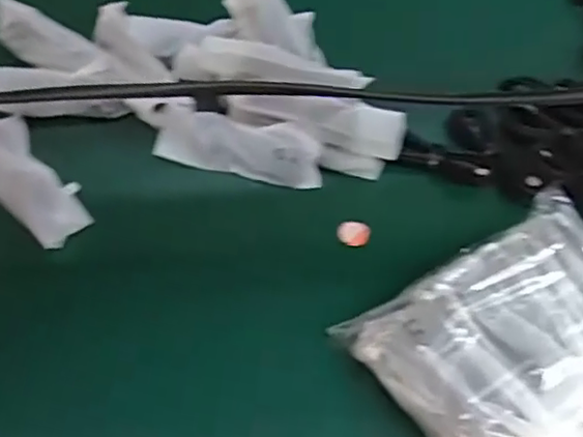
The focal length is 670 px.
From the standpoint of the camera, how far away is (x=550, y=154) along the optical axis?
0.61m

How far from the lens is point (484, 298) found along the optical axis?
50.1 centimetres

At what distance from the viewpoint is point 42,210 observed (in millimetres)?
573

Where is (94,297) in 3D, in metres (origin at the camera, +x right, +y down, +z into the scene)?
(-0.181, 0.073, 0.607)

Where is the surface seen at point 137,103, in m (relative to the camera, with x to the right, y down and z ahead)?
(-0.147, -0.110, 0.631)

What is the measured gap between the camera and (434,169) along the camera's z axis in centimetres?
62.3

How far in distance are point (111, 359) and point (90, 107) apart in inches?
9.42

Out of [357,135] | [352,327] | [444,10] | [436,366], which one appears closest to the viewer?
[436,366]

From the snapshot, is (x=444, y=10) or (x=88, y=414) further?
(x=444, y=10)

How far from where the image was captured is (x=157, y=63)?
25.33 inches

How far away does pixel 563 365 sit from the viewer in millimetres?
468

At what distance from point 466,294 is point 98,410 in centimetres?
34.4

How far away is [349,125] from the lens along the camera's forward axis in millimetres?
596

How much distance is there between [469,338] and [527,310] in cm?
5.0

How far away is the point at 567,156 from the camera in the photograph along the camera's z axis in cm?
60.9

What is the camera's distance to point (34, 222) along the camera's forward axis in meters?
0.56

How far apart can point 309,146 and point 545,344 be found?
257 mm

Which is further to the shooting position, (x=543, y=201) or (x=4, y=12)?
(x=4, y=12)

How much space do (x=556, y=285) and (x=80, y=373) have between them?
408mm

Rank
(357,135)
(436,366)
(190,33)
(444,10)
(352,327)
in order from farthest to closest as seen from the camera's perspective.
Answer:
(444,10) → (190,33) → (357,135) → (352,327) → (436,366)

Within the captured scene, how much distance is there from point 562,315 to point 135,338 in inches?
14.57

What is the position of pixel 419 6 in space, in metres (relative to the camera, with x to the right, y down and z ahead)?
(0.145, -0.239, 0.763)

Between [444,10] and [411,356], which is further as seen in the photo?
[444,10]
